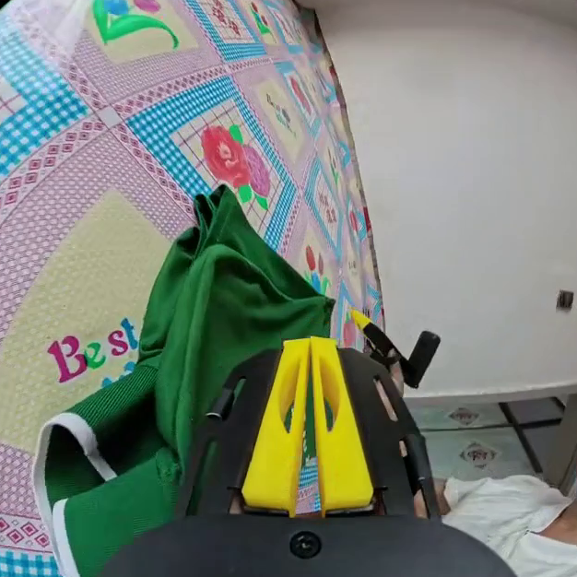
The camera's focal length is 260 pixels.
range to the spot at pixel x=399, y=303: 1273 millimeters
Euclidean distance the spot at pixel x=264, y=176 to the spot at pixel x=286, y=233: 100 millimeters
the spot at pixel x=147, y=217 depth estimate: 194 millimeters
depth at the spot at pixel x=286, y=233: 440 millimeters
